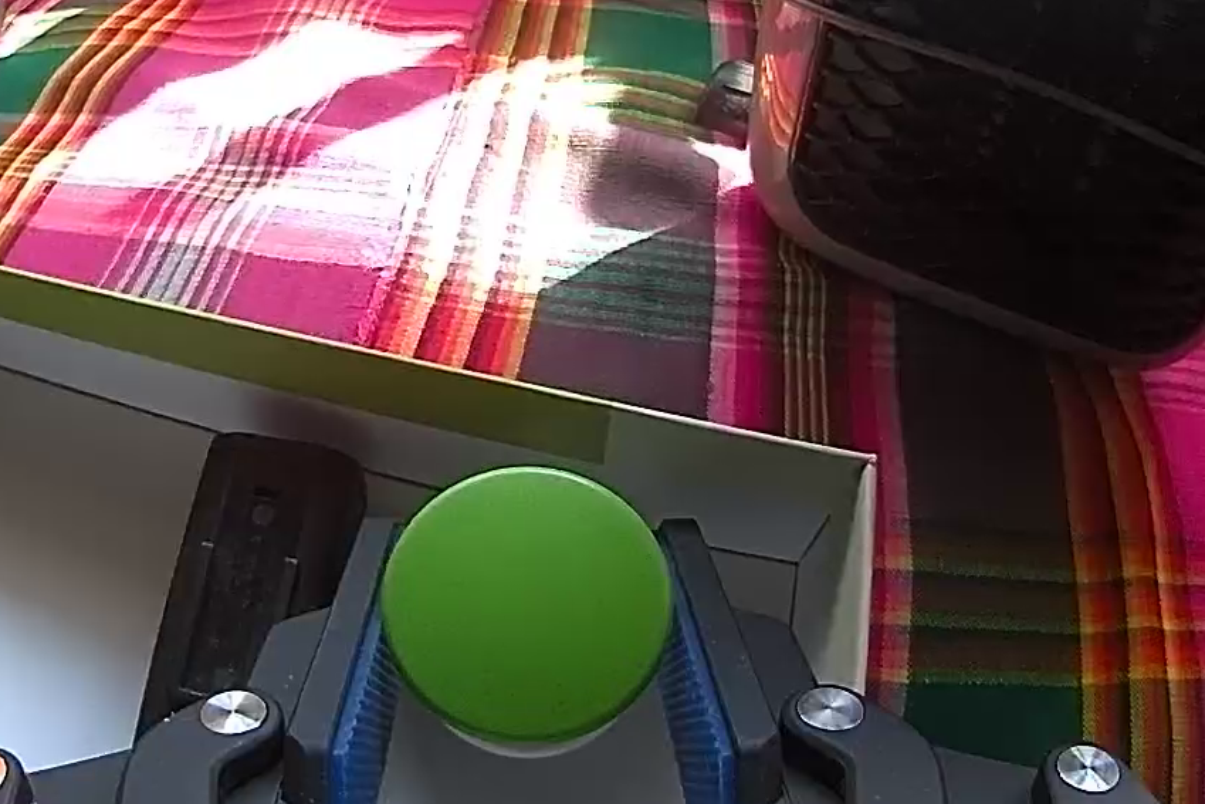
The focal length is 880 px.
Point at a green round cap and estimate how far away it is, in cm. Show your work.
Position in the image: (523, 600)
Opposite edges: (381, 605), (670, 605)
Span in pixels = 670 - 381 = 289 px
True span ≈ 3.3 cm
Depth = focal length × true span / span in pixels = 880 × 3.3 / 289 = 10.0 cm
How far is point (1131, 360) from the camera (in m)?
0.151
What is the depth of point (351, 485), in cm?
13.3
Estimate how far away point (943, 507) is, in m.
0.147
